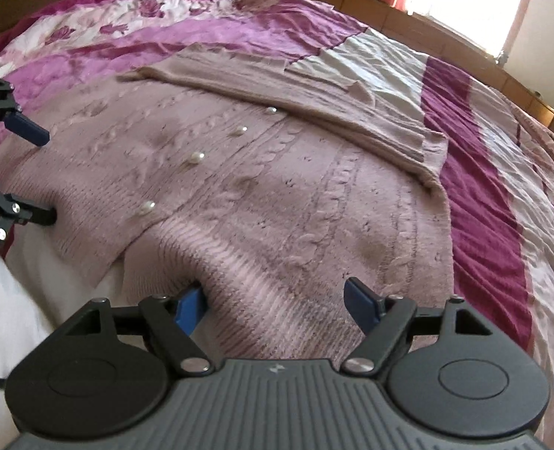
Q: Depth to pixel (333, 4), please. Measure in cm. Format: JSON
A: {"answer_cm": 172.7}
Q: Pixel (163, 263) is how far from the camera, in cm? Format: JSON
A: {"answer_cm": 13.2}
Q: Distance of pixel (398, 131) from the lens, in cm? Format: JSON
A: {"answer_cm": 33.8}
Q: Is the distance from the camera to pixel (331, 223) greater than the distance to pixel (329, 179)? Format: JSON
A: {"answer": false}
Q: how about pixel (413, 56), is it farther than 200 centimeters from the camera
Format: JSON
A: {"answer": false}
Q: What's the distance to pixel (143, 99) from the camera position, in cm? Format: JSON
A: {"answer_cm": 27.7}
